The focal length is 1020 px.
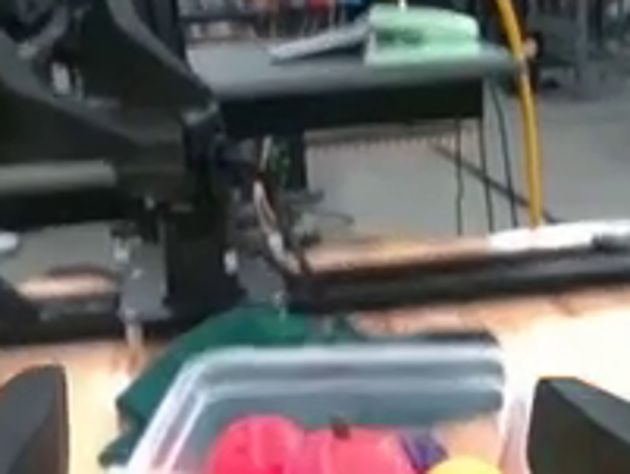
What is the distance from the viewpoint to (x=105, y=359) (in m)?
0.72

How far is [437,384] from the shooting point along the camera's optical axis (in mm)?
518

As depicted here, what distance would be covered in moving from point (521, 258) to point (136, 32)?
447 millimetres

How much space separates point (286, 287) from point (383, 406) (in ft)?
0.85

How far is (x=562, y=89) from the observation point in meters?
5.61

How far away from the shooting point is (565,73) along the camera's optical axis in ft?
18.29

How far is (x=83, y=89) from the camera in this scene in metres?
0.51

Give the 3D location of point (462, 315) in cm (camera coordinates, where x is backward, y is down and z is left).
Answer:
(-77.4, 5.8, -10.6)

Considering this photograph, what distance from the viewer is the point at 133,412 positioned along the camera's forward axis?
0.61 m

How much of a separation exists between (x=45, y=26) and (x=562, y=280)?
1.531 ft

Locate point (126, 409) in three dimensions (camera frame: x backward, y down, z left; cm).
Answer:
(-61.7, 10.5, 11.6)

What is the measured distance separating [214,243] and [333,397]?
0.843ft

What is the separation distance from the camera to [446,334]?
0.63m

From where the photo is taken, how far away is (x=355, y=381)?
1.718 feet

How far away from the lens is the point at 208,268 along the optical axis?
763 mm

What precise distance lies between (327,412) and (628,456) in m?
0.45

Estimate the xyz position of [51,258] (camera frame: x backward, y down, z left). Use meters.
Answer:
(-0.945, 0.021, 0.249)
